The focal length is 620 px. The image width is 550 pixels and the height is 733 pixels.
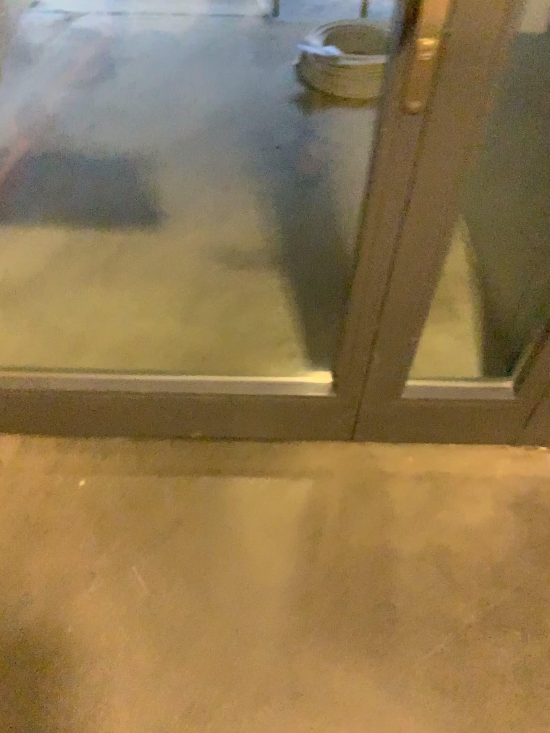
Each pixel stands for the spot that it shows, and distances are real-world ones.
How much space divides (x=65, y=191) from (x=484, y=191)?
1421mm

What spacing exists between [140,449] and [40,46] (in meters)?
2.28

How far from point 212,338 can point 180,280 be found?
0.87 feet

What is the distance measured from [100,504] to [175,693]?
446 millimetres

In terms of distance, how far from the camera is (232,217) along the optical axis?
6.97ft

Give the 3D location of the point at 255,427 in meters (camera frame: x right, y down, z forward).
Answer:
(-0.05, 0.17, 1.51)

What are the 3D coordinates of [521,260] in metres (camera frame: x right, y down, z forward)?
(0.66, -0.26, 1.64)

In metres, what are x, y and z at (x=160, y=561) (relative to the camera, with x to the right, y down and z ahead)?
(-0.25, 0.44, 1.35)

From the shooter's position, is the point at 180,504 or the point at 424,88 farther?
the point at 180,504

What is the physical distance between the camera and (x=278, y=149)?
94.1 inches

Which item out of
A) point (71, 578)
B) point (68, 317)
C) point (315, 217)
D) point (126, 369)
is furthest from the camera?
point (315, 217)

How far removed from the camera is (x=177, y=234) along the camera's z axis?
2059mm

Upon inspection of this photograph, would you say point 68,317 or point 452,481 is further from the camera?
point 68,317

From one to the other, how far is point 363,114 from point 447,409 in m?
1.59

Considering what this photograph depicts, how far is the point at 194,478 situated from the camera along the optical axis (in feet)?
4.87

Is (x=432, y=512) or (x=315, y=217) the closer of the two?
(x=432, y=512)

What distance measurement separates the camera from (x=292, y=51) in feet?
9.48

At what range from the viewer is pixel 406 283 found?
1.13 metres

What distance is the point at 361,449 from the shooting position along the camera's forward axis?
1.54 meters

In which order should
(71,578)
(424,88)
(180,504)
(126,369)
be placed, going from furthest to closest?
1. (126,369)
2. (180,504)
3. (71,578)
4. (424,88)

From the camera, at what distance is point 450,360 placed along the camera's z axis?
5.76 ft

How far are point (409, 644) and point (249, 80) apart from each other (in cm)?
236

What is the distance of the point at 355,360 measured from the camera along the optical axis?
1306mm
